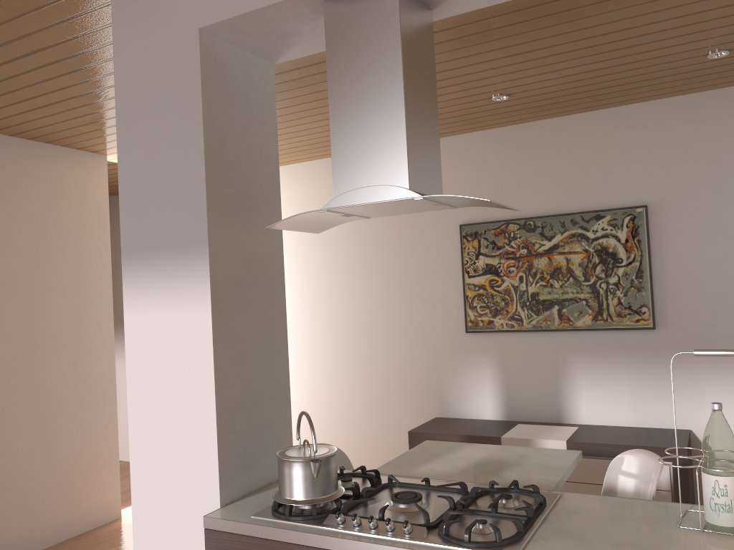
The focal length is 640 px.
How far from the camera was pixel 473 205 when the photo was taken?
1.93 meters

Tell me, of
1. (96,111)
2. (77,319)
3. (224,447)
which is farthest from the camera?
(77,319)

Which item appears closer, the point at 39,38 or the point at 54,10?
the point at 54,10

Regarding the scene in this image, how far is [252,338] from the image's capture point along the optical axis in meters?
2.18

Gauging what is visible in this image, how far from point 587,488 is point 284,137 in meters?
3.03

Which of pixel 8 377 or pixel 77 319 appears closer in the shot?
pixel 8 377

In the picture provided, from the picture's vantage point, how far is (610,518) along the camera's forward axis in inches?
68.0

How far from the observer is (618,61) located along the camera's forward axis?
3338mm

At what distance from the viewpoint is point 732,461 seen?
157cm

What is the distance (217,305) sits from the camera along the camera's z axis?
2.04 meters

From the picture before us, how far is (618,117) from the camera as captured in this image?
13.7 feet

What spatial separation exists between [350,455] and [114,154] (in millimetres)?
2983

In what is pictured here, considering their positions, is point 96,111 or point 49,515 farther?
point 49,515

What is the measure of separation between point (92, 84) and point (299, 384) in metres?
2.99

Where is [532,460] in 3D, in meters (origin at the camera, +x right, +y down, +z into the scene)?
(0.75, 0.84, 2.88)

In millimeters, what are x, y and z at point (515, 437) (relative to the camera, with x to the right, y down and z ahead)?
(932, 1017, 3983)

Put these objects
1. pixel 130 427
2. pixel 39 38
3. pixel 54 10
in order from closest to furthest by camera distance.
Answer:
pixel 130 427
pixel 54 10
pixel 39 38

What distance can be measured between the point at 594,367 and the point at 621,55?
6.65ft

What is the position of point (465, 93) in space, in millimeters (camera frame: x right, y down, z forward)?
(579, -1068, 3735)

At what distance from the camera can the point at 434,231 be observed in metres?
4.81

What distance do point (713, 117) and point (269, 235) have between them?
122 inches

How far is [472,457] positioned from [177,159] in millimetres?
1892

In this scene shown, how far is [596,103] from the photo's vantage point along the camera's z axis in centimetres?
409
